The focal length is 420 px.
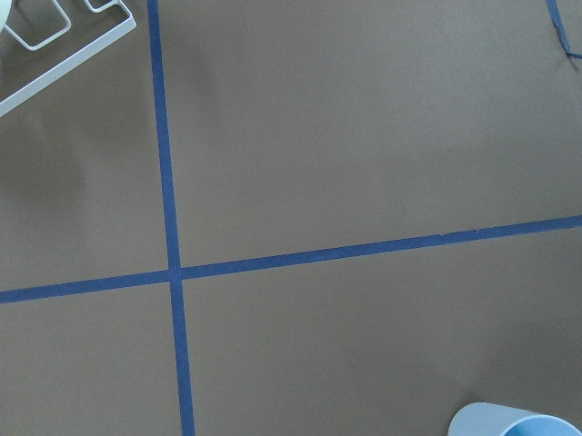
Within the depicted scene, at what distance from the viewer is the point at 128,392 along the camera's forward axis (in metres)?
0.34

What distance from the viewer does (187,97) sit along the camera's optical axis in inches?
15.28

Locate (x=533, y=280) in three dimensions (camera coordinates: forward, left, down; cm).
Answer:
(37.4, -21.4, 5.3)

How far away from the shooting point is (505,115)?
404 mm

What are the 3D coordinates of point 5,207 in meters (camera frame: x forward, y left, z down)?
(0.360, 0.245, -0.011)

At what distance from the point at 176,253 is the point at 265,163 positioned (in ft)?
0.36

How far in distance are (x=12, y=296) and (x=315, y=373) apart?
25.7 cm

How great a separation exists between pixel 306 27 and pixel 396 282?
256mm

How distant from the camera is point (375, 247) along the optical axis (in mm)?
372

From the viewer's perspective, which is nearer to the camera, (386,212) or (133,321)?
(133,321)

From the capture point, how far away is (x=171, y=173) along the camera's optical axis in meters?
0.37

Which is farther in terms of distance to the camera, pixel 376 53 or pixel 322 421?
pixel 376 53

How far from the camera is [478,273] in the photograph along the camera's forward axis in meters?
0.37

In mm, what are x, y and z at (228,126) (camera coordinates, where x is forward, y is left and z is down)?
(385, 57, -86)

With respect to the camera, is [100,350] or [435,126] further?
[435,126]

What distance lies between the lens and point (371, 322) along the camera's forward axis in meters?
0.36

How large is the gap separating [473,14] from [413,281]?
0.28m

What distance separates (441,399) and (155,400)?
234 mm

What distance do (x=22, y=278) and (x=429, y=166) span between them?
1.200 feet

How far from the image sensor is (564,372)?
0.36m

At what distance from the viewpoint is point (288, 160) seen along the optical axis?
38.3 centimetres
